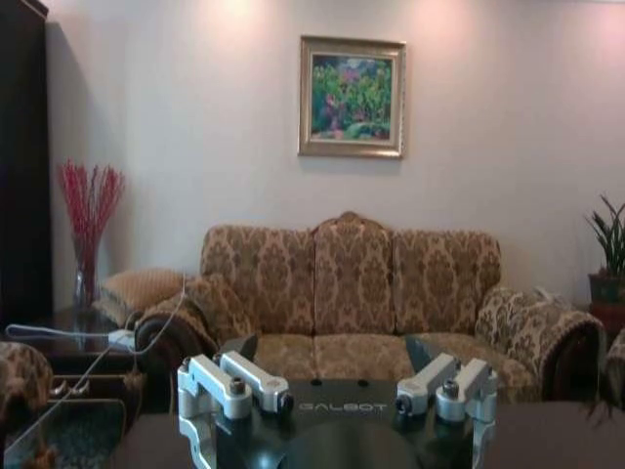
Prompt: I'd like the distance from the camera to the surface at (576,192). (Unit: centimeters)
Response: 245.3 cm.

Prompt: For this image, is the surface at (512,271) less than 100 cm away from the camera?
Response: No.

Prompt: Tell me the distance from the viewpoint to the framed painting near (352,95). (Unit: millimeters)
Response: 2346 mm.

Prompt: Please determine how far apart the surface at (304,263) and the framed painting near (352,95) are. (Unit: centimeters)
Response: 101.3 cm.

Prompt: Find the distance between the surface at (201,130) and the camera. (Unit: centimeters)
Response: 231.2 cm.

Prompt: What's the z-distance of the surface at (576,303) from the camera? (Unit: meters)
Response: 2.474 m.

